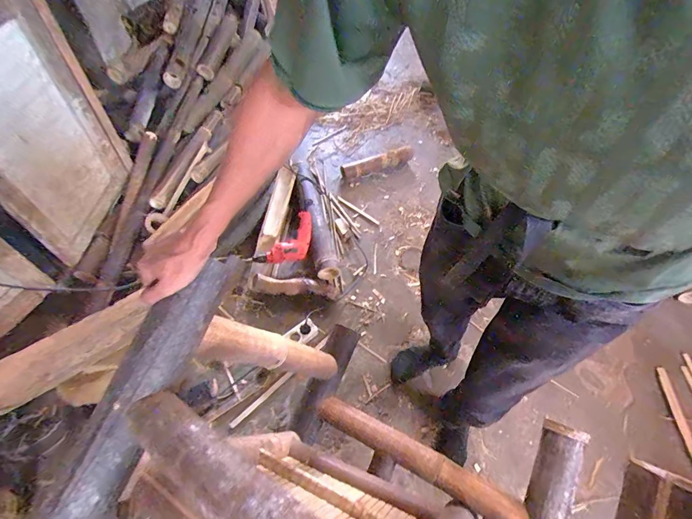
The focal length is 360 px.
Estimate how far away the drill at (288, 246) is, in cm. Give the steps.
Endpoints: (246, 262), (307, 210)
Real span ≈ 29.2 cm
Apparent span = sqrt((307 - 246)^2 + (262 - 210)^2) = 80 px
Depth = focal length * real span / apparent span = 360 * 29.2 / 80 = 131.4 cm
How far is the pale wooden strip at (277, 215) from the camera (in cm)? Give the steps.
Endpoints: (288, 164), (261, 253)
Real span ≈ 35.7 cm
Apparent span = sqrt((288 - 261)^2 + (253 - 164)^2) = 93 px
Depth = focal length * real span / apparent span = 360 * 35.7 / 93 = 138.2 cm
